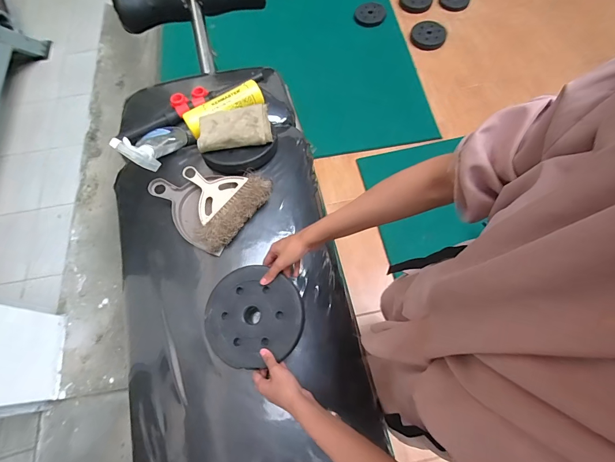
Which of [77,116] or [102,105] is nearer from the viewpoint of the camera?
[102,105]

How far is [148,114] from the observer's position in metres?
1.104

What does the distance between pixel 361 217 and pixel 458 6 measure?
6.230 ft

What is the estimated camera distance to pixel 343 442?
39.1 cm

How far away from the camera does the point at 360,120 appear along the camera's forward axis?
2199 millimetres

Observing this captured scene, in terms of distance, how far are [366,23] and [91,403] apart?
212.1cm

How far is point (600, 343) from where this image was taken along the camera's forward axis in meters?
0.165

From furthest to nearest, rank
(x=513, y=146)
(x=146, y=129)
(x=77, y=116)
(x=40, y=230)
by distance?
(x=77, y=116) → (x=40, y=230) → (x=146, y=129) → (x=513, y=146)

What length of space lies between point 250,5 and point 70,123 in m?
1.610

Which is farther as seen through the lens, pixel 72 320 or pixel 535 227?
pixel 72 320

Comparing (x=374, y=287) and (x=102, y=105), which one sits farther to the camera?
(x=102, y=105)

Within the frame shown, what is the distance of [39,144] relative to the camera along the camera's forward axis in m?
2.019

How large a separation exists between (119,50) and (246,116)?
1.563 meters

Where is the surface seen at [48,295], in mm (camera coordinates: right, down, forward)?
(-1196, 297, 1523)

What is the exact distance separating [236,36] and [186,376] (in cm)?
198.9

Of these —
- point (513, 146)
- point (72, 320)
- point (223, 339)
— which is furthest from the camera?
point (72, 320)

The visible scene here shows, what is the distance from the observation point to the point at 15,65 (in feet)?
6.712

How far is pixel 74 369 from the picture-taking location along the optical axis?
3.823 feet

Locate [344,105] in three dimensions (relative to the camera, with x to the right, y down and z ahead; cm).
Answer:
(24.4, -82.0, 216.7)

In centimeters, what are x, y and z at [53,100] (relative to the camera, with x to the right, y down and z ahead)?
(-158.0, -81.4, 205.7)

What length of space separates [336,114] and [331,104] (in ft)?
0.236

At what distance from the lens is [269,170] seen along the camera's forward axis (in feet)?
2.392

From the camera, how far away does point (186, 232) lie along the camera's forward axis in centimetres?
65.9
